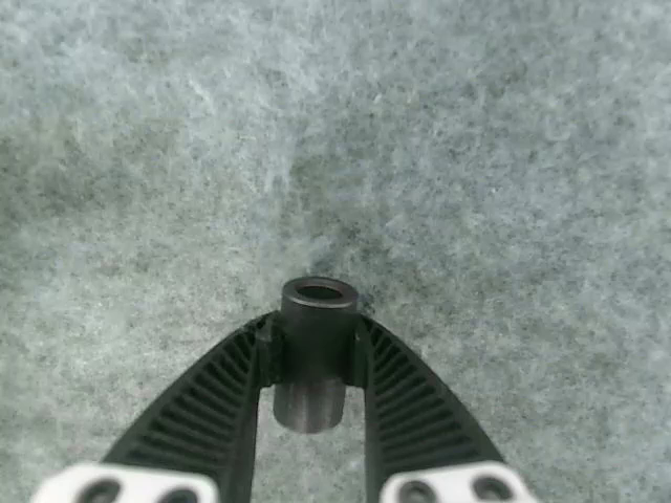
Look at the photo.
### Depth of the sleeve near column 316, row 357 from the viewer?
0.113 metres

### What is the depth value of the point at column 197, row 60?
0.133 metres

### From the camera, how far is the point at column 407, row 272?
0.137 metres

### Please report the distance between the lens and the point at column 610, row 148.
0.130 metres

